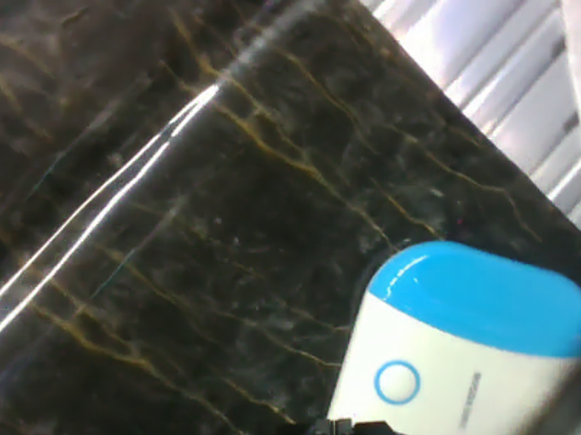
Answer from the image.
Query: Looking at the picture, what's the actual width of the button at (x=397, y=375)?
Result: ~2.6 cm
